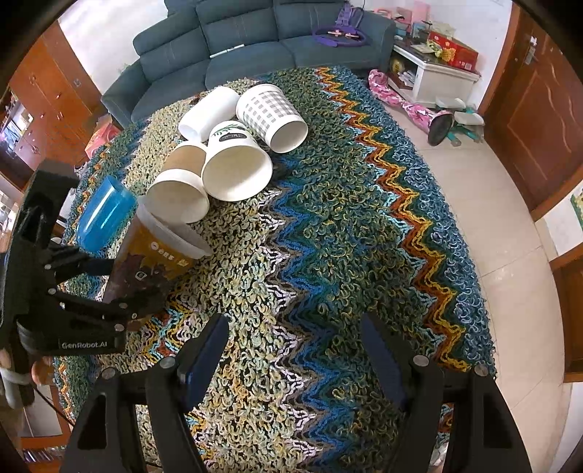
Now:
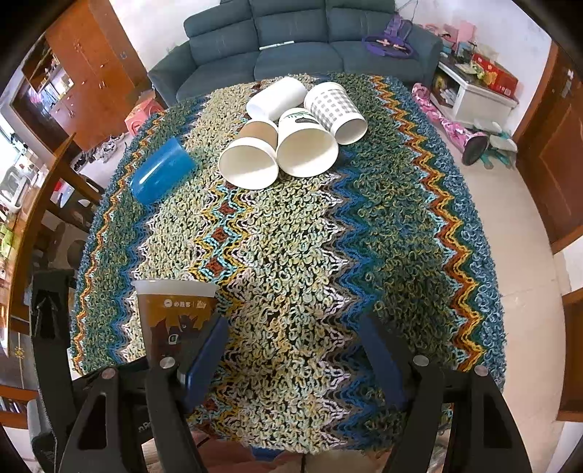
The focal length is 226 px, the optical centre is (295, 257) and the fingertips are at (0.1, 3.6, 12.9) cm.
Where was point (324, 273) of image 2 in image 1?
[270, 312]
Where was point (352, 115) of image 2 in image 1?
[287, 119]
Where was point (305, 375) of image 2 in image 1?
[268, 419]
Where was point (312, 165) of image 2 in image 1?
[247, 185]
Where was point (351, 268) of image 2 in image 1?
[300, 301]
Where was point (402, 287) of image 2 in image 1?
[363, 315]
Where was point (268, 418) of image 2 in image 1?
[242, 459]
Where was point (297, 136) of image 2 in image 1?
[222, 157]
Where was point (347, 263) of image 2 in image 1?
[296, 297]
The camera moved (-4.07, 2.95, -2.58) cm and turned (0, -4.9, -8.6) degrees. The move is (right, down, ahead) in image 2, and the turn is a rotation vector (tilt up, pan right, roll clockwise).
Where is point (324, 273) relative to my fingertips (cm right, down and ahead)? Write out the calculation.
Match in image 1: (270, 312)
Lens distortion: small
Corrected for the turn = (270, 312) rotated by (0, 4.9, 8.6) degrees = (281, 309)
Disparity in x = 281 - 324 = -43 px
Pixels from centre = 281 - 295 = -14 px
Depth = (focal length * move right - pixels from centre * move ahead) / disparity = (226 * (-4.07) - (-14) * (-2.58)) / (-43) = (-919.82 - 36.12) / (-43) = -955.94 / (-43) = 22.2 cm
Right of the camera = (x - centre x) * depth / focal length = (324 - 295) * 22.2 / 226 = 2.8 cm
Down from the camera = (y - centre y) * depth / focal length = (273 - 257) * 22.2 / 226 = 1.6 cm
From the fingertips = (right, down, depth) - fingertips = (2.8, 1.6, 22.2) - (0.1, 3.6, 12.9) = (2.7, -2.0, 9.3) cm
Between the fingers? no
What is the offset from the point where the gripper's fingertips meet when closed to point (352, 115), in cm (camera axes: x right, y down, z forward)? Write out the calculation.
Match in image 1: (287, 119)
Lens distortion: too large to triangulate
Depth ~ 23.8 cm
Right of the camera ~ 7.2 cm
Down from the camera ~ -17.9 cm
From the fingertips = (right, down, depth) - fingertips = (7.2, -17.9, 23.8) - (0.1, 3.6, 12.9) = (7.1, -21.5, 10.9) cm
Between the fingers? no
